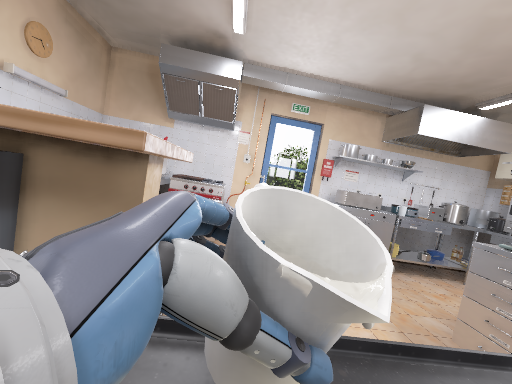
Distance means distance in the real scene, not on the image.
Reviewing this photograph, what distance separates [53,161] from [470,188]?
5569 millimetres

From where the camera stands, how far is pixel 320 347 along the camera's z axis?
106 mm

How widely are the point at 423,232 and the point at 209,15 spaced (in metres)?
4.62

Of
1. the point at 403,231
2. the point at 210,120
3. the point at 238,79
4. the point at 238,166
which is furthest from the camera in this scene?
the point at 403,231

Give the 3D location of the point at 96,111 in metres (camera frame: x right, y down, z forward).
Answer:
(-2.307, -1.164, 3.273)

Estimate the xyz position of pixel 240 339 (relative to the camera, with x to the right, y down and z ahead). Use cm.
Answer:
(-0.6, 5.3, 8.1)

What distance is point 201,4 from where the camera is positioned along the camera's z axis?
216.9 cm

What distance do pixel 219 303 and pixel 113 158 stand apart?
0.62 m

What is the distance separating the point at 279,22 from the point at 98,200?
244.1 centimetres

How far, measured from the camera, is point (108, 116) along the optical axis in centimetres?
343.2

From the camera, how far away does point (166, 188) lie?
141.51 inches

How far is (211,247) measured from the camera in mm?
164

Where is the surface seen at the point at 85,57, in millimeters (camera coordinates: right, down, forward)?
(-2174, -1715, 2885)

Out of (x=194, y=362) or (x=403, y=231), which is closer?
(x=194, y=362)

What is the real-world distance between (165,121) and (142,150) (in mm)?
3465

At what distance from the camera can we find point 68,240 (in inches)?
2.38

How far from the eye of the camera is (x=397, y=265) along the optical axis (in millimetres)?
3860

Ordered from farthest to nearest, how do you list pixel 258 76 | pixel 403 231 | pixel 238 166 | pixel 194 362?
pixel 403 231 > pixel 238 166 > pixel 258 76 > pixel 194 362

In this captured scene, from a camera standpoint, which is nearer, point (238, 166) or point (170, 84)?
point (170, 84)

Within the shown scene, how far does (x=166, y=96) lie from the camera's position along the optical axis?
3.11m

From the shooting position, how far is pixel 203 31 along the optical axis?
259.4cm

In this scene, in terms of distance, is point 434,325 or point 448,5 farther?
point 434,325

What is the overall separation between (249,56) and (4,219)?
10.129 ft
